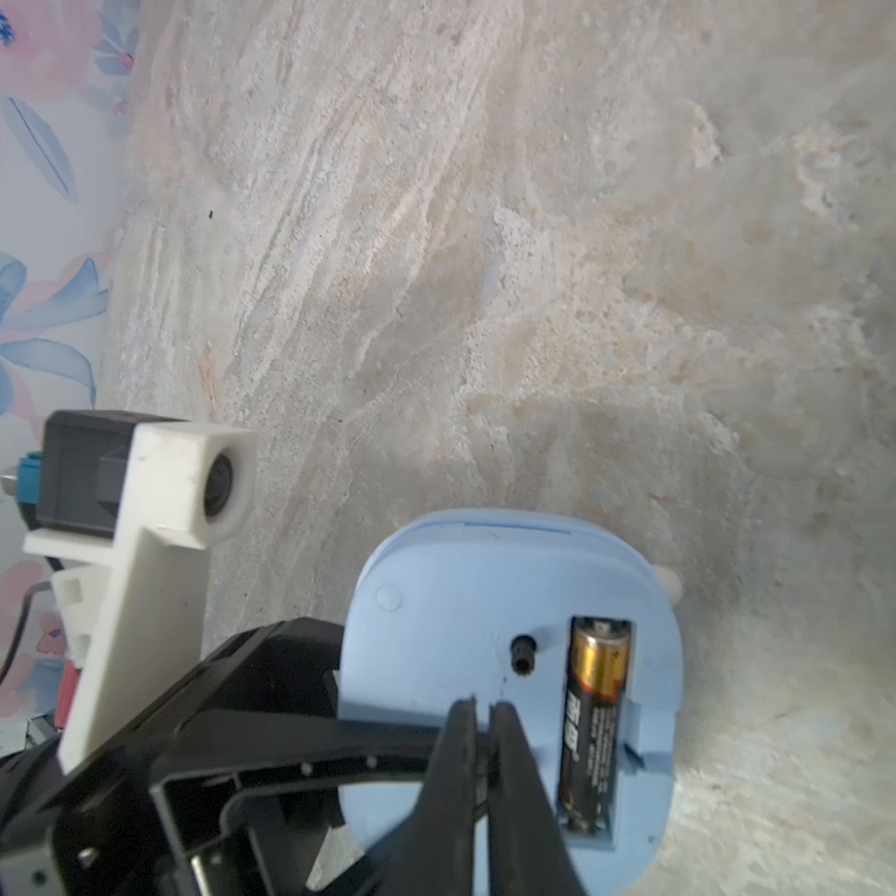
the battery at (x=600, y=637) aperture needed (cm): 1.3
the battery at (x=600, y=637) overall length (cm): 5.0
